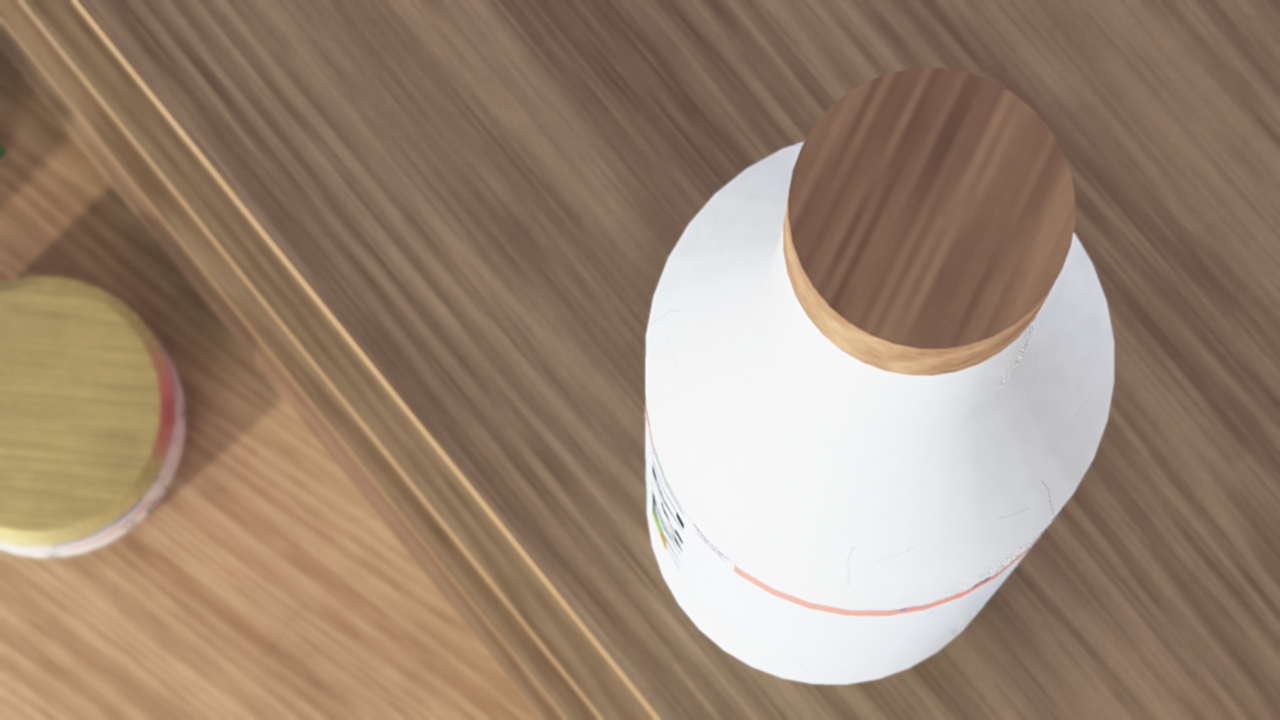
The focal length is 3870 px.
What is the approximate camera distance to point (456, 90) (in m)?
0.64

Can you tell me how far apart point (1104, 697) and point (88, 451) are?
24.33 inches

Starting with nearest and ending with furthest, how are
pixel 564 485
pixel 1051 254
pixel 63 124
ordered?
1. pixel 1051 254
2. pixel 564 485
3. pixel 63 124

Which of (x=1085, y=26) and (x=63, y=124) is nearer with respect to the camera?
(x=1085, y=26)

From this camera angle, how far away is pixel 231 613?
121.9 centimetres

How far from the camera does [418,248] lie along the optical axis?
63.8 cm

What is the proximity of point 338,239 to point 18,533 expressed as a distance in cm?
57.2

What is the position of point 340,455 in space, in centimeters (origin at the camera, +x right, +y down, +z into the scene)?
(-9.4, 3.0, 121.0)

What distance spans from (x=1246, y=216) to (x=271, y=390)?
631 mm

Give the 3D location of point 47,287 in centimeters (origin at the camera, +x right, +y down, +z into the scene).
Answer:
(-18.4, -2.2, 120.1)

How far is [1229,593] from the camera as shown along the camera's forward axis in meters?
0.63

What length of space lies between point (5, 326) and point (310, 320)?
1.279 feet

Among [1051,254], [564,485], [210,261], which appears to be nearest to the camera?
[1051,254]

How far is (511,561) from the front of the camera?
821 mm

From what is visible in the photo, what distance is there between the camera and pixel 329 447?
1210mm

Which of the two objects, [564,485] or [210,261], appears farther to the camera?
[210,261]

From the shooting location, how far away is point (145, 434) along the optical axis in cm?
119.3

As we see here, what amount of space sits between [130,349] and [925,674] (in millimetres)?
609

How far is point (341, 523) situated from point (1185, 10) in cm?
61.8

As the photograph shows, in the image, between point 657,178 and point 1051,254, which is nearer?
point 1051,254

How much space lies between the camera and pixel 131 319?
120.1 centimetres

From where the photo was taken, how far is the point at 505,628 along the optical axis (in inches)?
39.75

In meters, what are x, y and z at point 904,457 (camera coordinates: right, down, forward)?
(0.031, 0.012, 0.458)
